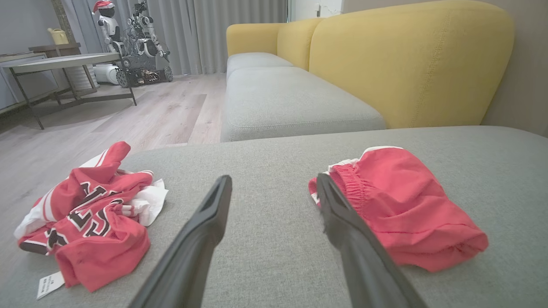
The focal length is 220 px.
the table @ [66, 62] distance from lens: 150.4 cm
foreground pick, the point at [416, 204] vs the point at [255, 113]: the point at [416, 204]
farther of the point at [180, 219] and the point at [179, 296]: the point at [180, 219]
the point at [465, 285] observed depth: 19.8 cm
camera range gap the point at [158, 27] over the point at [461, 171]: 281.3 cm
